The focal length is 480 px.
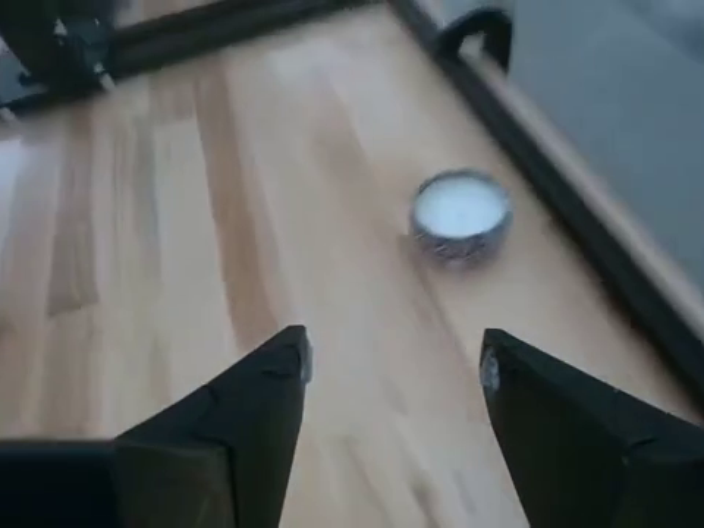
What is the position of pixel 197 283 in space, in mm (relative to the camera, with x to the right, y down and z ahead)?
(-110, 14, 338)

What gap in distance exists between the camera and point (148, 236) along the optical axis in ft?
1.217

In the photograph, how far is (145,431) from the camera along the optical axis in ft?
0.197

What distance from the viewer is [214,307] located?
32.4cm

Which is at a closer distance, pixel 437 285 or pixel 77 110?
pixel 437 285

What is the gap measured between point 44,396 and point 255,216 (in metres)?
0.186

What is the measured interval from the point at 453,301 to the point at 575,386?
0.745ft

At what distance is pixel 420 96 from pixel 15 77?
422mm

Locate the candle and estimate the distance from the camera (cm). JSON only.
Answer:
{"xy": [462, 210], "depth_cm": 29.9}

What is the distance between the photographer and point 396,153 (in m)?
0.385

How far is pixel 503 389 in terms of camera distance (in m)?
0.093

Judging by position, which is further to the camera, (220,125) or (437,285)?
(220,125)

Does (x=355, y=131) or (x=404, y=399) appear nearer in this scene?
(x=404, y=399)

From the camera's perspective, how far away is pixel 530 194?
34.1 cm

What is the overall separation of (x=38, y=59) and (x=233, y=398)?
54.6 cm

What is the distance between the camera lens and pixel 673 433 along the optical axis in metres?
0.061

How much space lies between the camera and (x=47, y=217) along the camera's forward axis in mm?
400

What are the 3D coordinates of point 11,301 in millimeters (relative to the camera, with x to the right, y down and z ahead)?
(-256, 28, 353)
